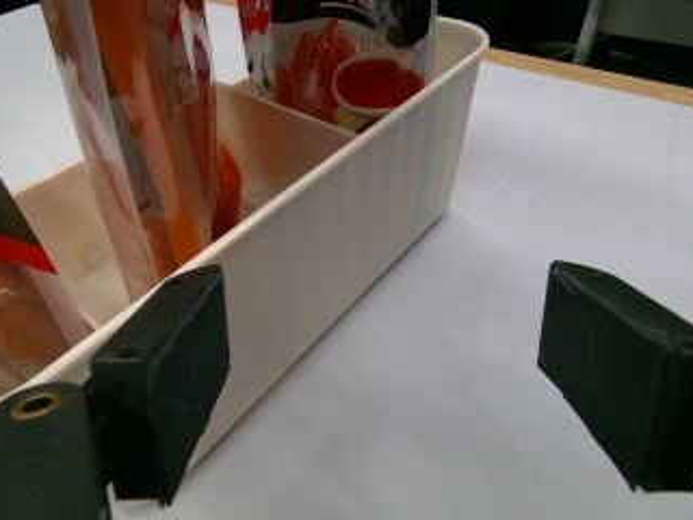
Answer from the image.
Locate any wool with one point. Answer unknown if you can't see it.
unknown
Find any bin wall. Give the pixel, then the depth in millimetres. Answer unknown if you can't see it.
<354, 217>, 167 mm
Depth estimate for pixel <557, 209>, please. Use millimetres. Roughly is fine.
260 mm
